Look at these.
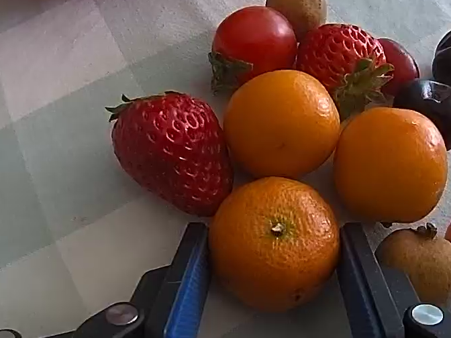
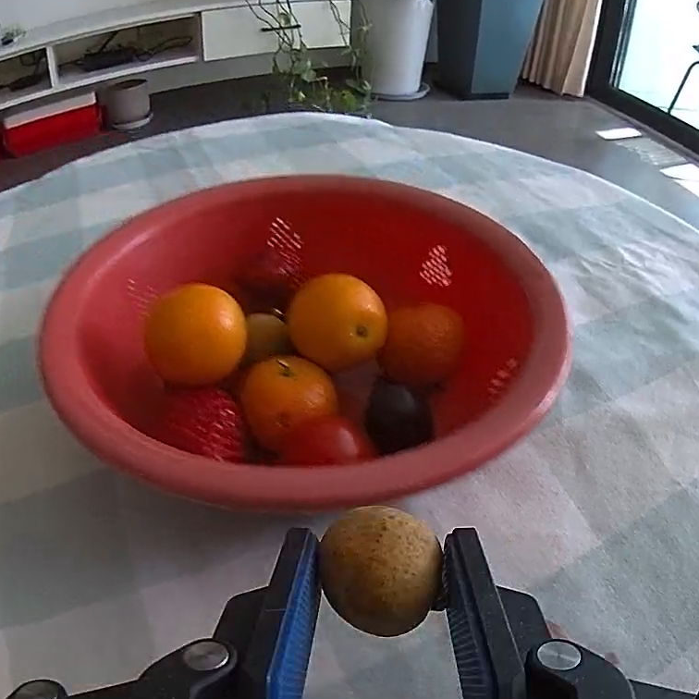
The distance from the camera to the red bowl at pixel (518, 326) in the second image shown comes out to eight inches.
